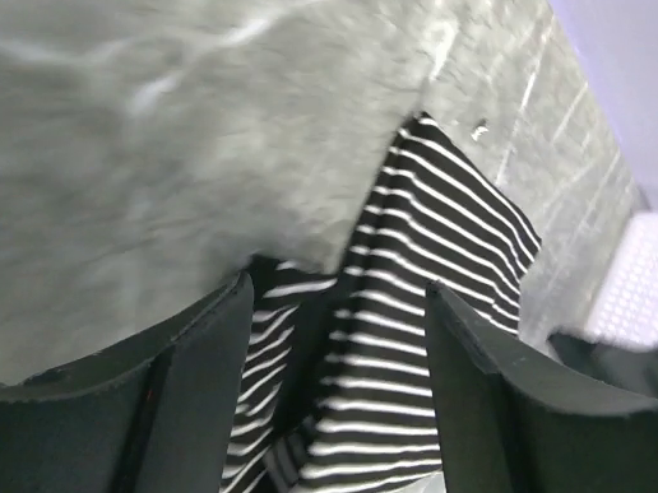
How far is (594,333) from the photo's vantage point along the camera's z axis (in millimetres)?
568

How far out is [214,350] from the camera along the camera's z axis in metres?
0.12

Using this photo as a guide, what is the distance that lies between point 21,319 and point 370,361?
0.468ft

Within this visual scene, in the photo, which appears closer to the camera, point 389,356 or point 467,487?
point 467,487

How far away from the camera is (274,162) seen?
184 millimetres

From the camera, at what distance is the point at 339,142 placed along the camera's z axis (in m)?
0.20

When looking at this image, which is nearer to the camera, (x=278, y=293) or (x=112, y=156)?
(x=112, y=156)

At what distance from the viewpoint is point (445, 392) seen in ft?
0.37

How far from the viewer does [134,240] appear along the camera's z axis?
157 mm

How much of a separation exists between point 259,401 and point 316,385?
0.093 feet

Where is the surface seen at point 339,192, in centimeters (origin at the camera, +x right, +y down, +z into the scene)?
(0.5, -2.3, 21.4)

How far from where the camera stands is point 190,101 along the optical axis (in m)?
0.15

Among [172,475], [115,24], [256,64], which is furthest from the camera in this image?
[256,64]

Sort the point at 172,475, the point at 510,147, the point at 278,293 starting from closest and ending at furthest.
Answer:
the point at 172,475 → the point at 278,293 → the point at 510,147

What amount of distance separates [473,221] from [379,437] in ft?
0.42

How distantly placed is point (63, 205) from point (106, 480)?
93mm

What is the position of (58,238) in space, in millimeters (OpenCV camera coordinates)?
(-75, -2, 142)

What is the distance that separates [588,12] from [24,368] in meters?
0.33

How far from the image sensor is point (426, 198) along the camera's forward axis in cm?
24.3

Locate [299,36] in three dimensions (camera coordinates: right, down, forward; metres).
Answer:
(-0.010, -0.073, 0.172)

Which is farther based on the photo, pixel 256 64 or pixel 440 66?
pixel 440 66

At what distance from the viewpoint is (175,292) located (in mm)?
174

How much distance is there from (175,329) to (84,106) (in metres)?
0.07
